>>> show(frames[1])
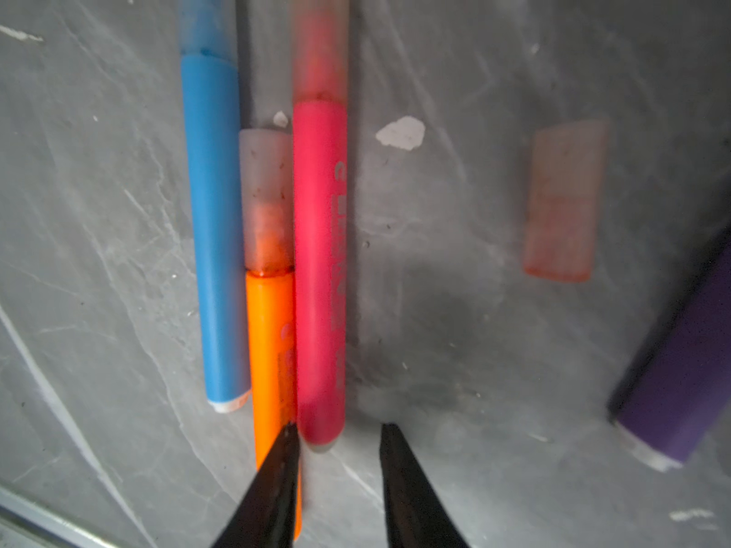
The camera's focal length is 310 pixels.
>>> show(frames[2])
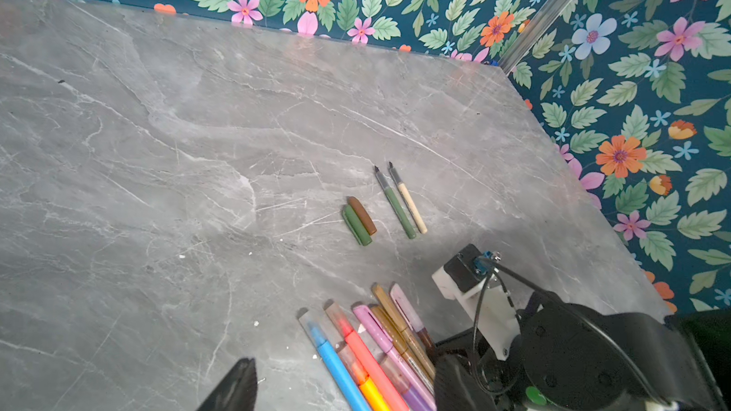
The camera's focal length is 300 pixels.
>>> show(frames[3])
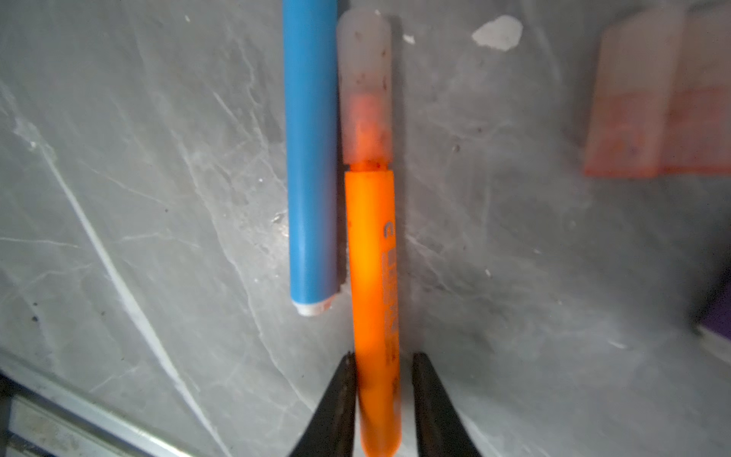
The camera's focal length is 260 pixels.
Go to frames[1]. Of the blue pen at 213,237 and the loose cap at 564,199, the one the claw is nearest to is the blue pen.
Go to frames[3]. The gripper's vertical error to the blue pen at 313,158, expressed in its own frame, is 7cm up.
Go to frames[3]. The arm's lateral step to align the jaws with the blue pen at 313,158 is 2cm left.
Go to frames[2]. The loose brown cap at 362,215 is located 33cm from the end effector's fingertips.
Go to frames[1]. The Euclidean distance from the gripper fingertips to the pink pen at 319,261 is 5cm.
